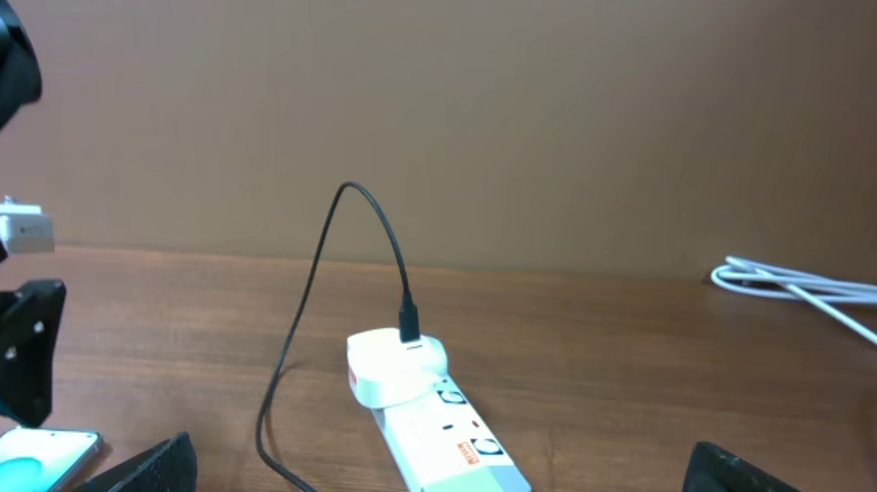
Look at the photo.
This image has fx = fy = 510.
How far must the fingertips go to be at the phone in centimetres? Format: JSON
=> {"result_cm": 35.1}
